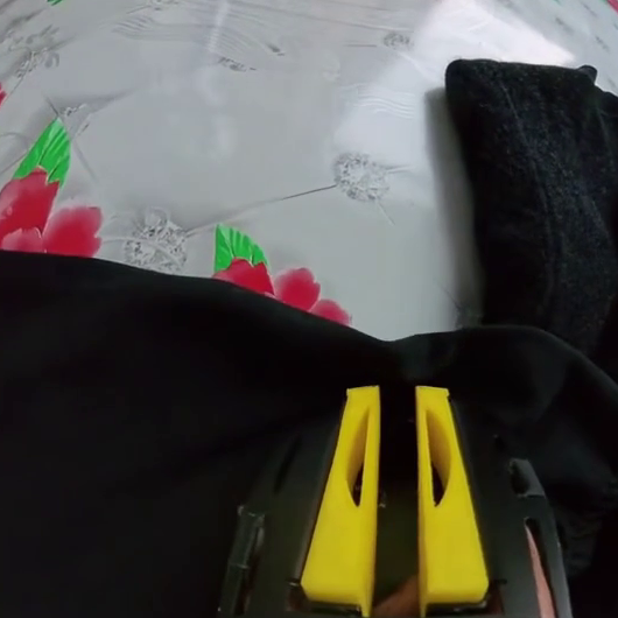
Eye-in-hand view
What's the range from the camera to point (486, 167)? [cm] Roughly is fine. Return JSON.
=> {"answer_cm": 21}
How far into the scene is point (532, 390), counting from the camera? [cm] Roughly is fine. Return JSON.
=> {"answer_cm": 15}
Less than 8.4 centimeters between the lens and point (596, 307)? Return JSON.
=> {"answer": false}
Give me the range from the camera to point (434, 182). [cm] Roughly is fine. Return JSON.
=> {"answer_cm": 23}
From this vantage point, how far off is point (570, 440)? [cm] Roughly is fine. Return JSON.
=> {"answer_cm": 16}
